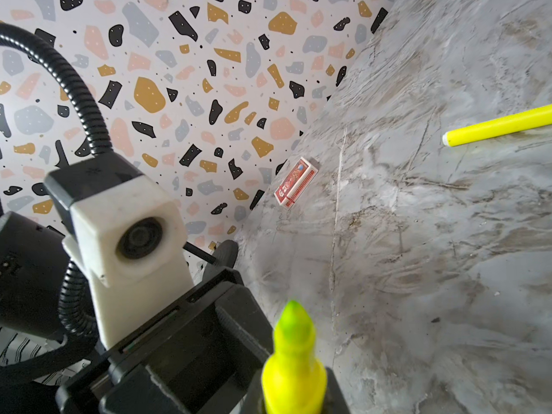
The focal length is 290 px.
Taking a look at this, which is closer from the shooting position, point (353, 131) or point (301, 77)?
point (353, 131)

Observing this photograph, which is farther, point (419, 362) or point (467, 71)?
point (467, 71)

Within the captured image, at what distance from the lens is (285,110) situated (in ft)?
2.31

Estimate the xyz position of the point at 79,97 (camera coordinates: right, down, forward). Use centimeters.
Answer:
(-8.2, -4.3, 12.8)

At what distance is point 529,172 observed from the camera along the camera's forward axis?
225mm

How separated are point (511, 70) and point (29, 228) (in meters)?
0.43

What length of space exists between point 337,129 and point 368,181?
18.8cm

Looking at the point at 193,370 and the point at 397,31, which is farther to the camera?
the point at 397,31

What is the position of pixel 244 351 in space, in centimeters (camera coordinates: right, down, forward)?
(-1.7, 7.4, 15.5)

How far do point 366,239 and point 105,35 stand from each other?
609 millimetres

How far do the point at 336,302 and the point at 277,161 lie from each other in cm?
46.6

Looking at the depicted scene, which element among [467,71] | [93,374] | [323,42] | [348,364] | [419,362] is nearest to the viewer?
[93,374]

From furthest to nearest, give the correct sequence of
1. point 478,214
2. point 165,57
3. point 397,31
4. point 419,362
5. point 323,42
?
point 323,42 → point 165,57 → point 397,31 → point 478,214 → point 419,362

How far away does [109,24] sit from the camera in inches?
23.11

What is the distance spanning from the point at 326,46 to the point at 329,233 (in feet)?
1.58

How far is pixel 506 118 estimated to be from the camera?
0.25 meters

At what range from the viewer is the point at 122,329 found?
0.15m

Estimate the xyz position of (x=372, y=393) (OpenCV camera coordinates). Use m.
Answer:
(0.082, 0.149, 0.236)

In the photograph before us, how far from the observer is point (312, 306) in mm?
351

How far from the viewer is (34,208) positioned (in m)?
0.64

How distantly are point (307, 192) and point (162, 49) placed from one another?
41.1cm

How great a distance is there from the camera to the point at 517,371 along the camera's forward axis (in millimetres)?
170

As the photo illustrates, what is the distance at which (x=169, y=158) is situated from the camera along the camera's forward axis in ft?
2.22
